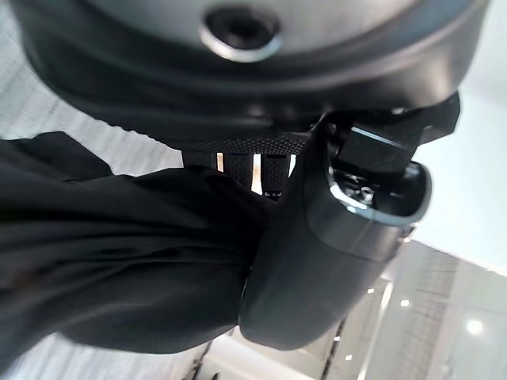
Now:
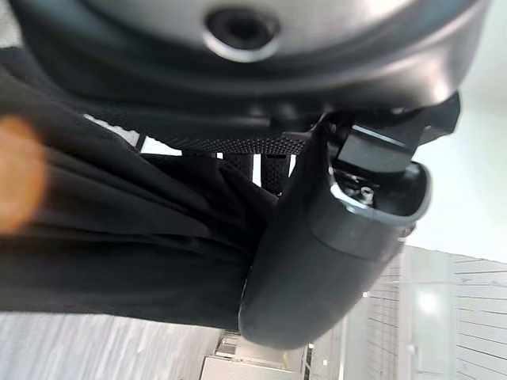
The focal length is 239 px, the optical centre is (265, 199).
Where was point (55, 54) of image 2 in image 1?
on the gripper
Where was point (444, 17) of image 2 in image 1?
on the gripper
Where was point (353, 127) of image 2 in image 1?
on the gripper
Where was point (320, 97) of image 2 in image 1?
on the gripper
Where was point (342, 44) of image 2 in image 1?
on the gripper
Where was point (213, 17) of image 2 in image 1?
on the gripper
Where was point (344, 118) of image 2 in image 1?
on the gripper
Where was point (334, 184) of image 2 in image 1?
on the gripper
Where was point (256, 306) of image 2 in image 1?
on the gripper
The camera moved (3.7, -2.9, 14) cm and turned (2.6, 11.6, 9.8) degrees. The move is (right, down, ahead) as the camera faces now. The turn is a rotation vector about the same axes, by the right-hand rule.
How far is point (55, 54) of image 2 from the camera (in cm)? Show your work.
Same point in image 1: it moves with the camera, so can't triangulate
Estimated depth ≈ 4.8 cm
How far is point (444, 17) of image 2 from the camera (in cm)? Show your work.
Same point in image 1: it moves with the camera, so can't triangulate
Estimated depth ≈ 3.5 cm
